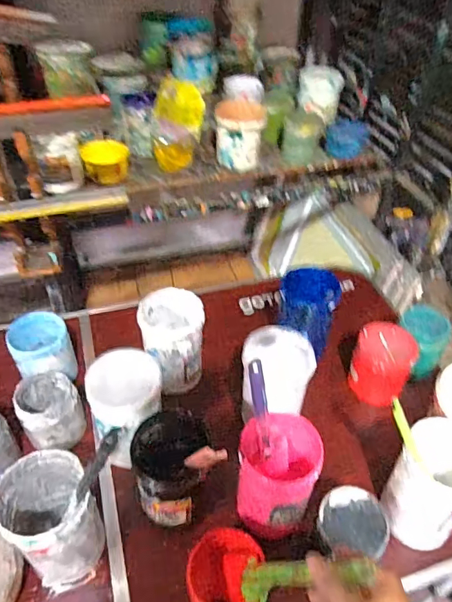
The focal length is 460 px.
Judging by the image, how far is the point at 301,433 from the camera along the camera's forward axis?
1.846 ft

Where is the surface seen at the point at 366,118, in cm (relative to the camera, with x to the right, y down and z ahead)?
(37.8, -49.2, 124.1)

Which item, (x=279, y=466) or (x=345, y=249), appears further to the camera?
(x=345, y=249)

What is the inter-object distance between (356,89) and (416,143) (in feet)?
0.892

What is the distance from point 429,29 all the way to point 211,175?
1.874 ft

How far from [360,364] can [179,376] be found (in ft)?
0.935

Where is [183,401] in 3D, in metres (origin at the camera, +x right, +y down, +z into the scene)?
(-0.066, 0.155, 0.715)

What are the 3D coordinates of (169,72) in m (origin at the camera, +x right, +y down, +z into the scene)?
(-0.151, -0.614, 1.239)

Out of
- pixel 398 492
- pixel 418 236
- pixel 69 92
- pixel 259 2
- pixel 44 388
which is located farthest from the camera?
pixel 259 2

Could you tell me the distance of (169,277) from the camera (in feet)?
5.694

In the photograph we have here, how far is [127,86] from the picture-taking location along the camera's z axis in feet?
4.001

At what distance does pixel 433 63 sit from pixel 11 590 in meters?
1.204

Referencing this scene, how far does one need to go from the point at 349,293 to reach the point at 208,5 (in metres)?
0.911

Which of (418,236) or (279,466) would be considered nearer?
(279,466)

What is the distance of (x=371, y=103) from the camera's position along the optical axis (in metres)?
1.215

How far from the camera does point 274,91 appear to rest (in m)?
1.402

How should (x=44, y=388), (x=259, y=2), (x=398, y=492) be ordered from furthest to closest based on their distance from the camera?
(x=259, y=2) > (x=44, y=388) > (x=398, y=492)

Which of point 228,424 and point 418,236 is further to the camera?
point 418,236

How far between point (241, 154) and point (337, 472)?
74.4 cm

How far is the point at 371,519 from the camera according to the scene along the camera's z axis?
1.756 feet

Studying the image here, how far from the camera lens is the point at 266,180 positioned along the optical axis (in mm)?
1166

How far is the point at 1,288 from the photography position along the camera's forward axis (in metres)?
1.727

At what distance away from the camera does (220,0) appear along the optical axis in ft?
4.124
